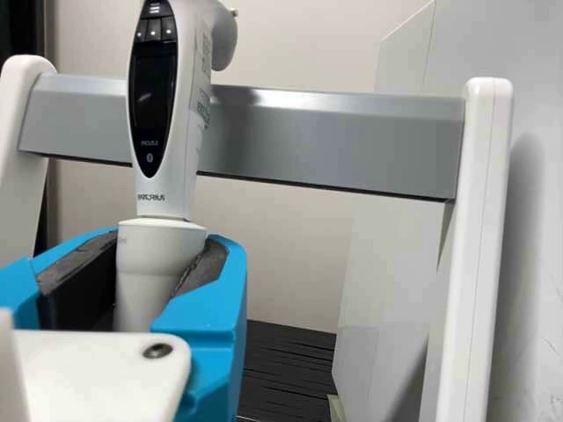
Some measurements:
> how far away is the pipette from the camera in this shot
The photo places the pipette at a depth of 0.117 m.
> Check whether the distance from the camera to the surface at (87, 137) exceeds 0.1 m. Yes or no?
yes
